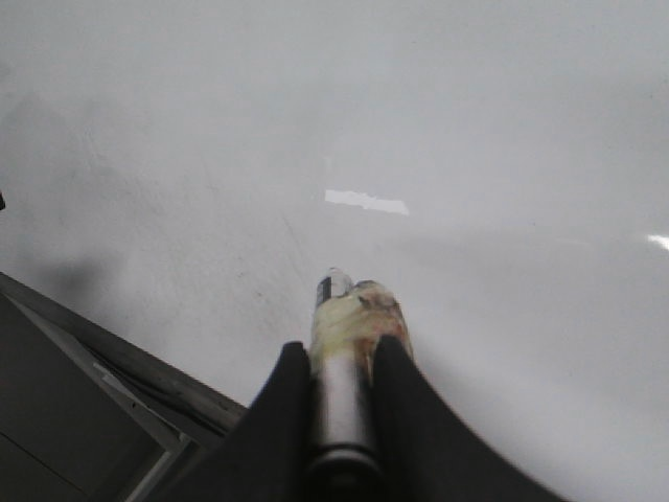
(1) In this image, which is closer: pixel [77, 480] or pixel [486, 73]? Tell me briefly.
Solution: Looking at pixel [77, 480] and pixel [486, 73], what sits nearer the lens is pixel [486, 73].
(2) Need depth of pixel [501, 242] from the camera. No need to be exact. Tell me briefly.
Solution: The depth of pixel [501, 242] is 24 centimetres.
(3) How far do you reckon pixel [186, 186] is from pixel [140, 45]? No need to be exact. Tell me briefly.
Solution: The distance from pixel [186, 186] to pixel [140, 45] is 12 centimetres.
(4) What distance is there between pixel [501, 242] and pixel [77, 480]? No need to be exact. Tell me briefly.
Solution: The segment joining pixel [501, 242] and pixel [77, 480] has a length of 128 centimetres.
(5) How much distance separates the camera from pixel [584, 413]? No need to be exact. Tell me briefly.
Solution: The estimated depth of pixel [584, 413] from the camera is 22 centimetres.
